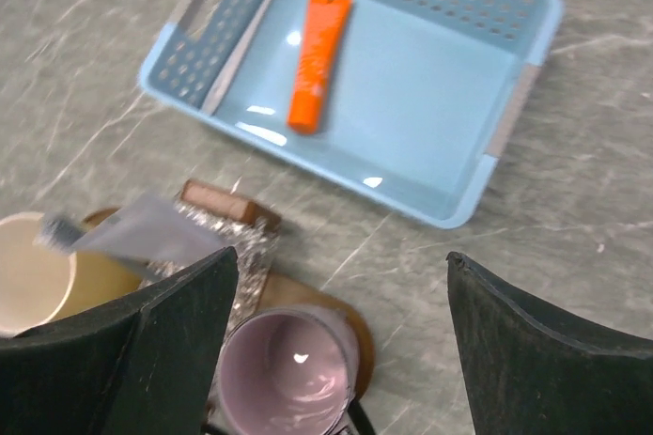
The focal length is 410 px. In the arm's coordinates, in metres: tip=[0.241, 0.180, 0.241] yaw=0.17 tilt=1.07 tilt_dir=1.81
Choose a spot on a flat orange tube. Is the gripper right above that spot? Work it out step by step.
Flat orange tube: at (318, 63)
Going straight down, the gripper lands at: (382, 276)
Gap right in the picture ≈ -0.057 m
Gap up in the picture ≈ 0.200 m
Picture right, in the arm's axes = (cos(yaw), sin(yaw)) = (cos(0.17), sin(0.17)) = (0.986, 0.169)
Picture up, in the arm's axes = (-sin(yaw), cos(yaw)) = (-0.169, 0.986)
Move = gap right × picture right + gap up × picture up = -0.057 × (0.986, 0.169) + 0.200 × (-0.169, 0.986) = (-0.090, 0.188) m
New position = tip + move = (0.241, 0.180) + (-0.090, 0.188) = (0.151, 0.368) m
Length of the move = √((-0.090)² + 0.188²) = 0.208 m
Lined up (within 0.02 m)? 0.208 ≥ 0.02, so no
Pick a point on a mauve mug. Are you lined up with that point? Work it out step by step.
Mauve mug: at (287, 374)
Going straight down, the gripper lands at: (382, 276)
Gap right in the picture ≈ -0.076 m
Gap up in the picture ≈ -0.080 m
Picture right, in the arm's axes = (cos(yaw), sin(yaw)) = (cos(0.17), sin(0.17)) = (0.986, 0.169)
Picture up, in the arm's axes = (-sin(yaw), cos(yaw)) = (-0.169, 0.986)
Move = gap right × picture right + gap up × picture up = -0.076 × (0.986, 0.169) + (-0.080) × (-0.169, 0.986) = (-0.061, -0.092) m
New position = tip + move = (0.241, 0.180) + (-0.061, -0.092) = (0.180, 0.088) m
Length of the move = √((-0.061)² + (-0.092)²) = 0.110 m
Lined up (within 0.02 m)? 0.110 ≥ 0.02, so no
